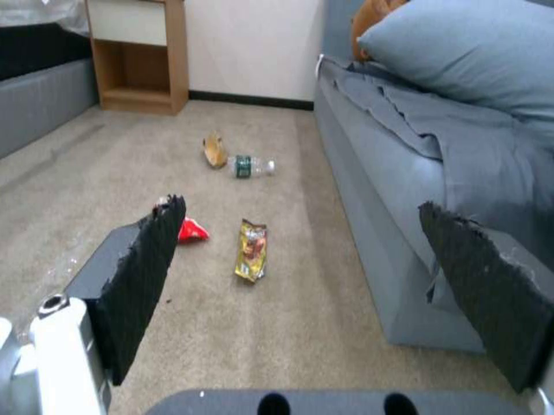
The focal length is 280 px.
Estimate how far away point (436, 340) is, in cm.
58.2
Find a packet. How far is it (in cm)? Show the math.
Location: (252, 249)
Endpoints: (238, 249), (266, 253)
Span in pixels = √((266 - 238)² + (253 - 249)²) = 28 px
Real span ≈ 7.8 cm
Distance = focal length × real span / span in pixels = 280 × 7.8 / 28 = 78.0 cm
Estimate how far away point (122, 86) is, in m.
1.650
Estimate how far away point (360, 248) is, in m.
0.769
